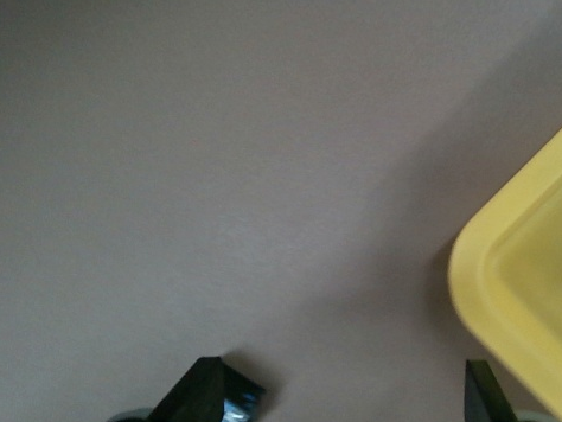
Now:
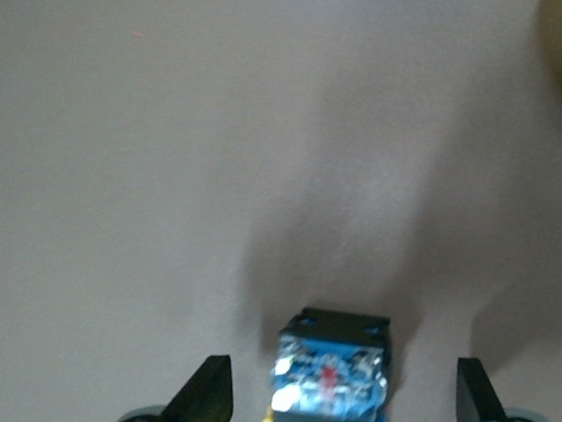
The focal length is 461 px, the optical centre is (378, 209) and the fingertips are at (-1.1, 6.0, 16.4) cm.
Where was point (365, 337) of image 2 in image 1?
[243, 400]
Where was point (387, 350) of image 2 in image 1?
[252, 414]
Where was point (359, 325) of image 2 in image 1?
[242, 390]
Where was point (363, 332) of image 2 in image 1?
[242, 395]
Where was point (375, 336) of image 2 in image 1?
[249, 402]
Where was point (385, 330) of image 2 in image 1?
[259, 397]
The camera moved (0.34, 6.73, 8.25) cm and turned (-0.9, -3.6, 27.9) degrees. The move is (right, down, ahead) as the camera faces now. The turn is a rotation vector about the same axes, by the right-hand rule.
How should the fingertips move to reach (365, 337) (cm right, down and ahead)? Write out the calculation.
In image 1: (243, 400)
Lens distortion: small
With the camera's turn undone = (243, 400) rotated by (0.9, 3.6, -27.9) degrees = (374, 423)
Shift in y = 423 - 337 = 86 px
Pixels from centre = 423 - 209 = 214 px
Depth = (focal length * move down - pixels from centre * move ahead) / shift = (461 * 6.73 - 214 * 8.25) / 86 = (3102.53 - 1765.5) / 86 = 1337.03 / 86 = 15.5 cm
Right of the camera = (x - centre x) * depth / focal length = (365 - 378) * 15.5 / 461 = -0.4 cm
Down from the camera = (y - centre y) * depth / focal length = (337 - 209) * 15.5 / 461 = 4.3 cm
From the fingertips = (right, down, depth) - fingertips = (-0.4, 4.3, 15.5) - (-1.1, 6.0, 16.4) = (0.7, -1.7, -0.9) cm
Between the fingers? maybe
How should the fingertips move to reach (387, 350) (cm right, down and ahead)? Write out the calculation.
In image 1: (252, 414)
Lens distortion: small
With the camera's turn undone = (252, 414) rotated by (0.9, 3.6, -27.9) degrees = (389, 432)
Shift in y = 432 - 350 = 82 px
Pixels from centre = 432 - 209 = 223 px
Depth = (focal length * move down - pixels from centre * move ahead) / shift = (461 * 6.73 - 223 * 8.25) / 82 = (3102.53 - 1839.75) / 82 = 1262.78 / 82 = 15.4 cm
Right of the camera = (x - centre x) * depth / focal length = (387 - 378) * 15.4 / 461 = 0.3 cm
Down from the camera = (y - centre y) * depth / focal length = (350 - 209) * 15.4 / 461 = 4.7 cm
From the fingertips = (right, down, depth) - fingertips = (0.3, 4.7, 15.4) - (-1.1, 6.0, 16.4) = (1.4, -1.3, -1.0) cm
Between the fingers? maybe
